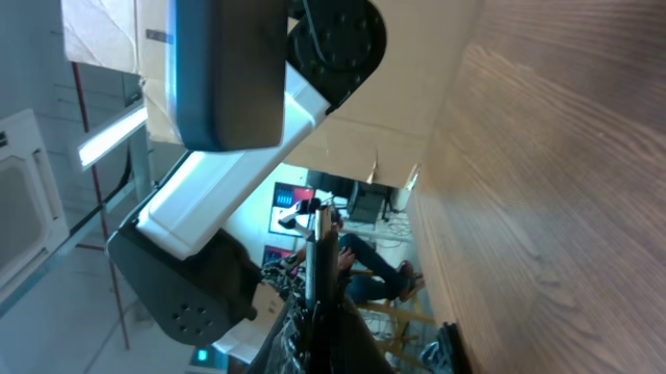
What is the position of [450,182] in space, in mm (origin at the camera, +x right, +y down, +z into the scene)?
(224, -6, 629)

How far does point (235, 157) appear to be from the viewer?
0.830ft

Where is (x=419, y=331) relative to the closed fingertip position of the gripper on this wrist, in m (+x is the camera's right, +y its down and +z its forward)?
(0.641, 1.013, 2.305)

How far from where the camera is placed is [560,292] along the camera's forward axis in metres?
0.33

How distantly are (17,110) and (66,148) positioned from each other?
532 mm

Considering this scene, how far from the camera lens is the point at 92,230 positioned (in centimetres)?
331.0

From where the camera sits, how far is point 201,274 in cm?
28.4

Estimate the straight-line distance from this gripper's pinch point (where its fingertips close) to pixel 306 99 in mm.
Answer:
168

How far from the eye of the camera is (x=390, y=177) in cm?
84.2

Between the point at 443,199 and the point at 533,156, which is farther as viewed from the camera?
the point at 443,199

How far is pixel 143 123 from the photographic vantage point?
3241 mm

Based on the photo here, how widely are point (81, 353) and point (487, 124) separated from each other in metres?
4.93

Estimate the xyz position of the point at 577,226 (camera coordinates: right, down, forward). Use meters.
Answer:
(0.242, 0.041, 0.328)

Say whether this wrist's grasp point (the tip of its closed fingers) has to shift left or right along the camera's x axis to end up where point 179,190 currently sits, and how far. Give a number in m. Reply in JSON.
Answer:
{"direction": "left", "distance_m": 0.116}

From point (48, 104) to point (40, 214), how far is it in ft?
3.98

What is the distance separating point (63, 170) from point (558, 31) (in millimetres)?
3873

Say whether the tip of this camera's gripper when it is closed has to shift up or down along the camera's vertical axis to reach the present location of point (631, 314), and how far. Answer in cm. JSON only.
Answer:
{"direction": "down", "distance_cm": 6.7}

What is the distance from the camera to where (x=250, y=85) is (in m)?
0.07

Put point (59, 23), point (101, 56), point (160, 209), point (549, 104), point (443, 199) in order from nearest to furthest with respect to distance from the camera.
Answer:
point (160, 209) → point (549, 104) → point (443, 199) → point (101, 56) → point (59, 23)

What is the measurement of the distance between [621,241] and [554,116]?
168 mm

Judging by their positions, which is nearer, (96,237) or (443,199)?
(443,199)

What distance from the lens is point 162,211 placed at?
0.26 metres

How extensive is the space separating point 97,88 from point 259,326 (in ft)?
12.34

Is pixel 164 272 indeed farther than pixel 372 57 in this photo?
Yes

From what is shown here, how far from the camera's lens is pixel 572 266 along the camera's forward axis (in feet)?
1.06

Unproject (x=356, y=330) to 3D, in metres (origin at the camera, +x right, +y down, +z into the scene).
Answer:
(0.005, 0.030, 0.068)

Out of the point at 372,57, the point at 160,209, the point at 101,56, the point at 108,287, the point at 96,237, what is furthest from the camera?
the point at 108,287
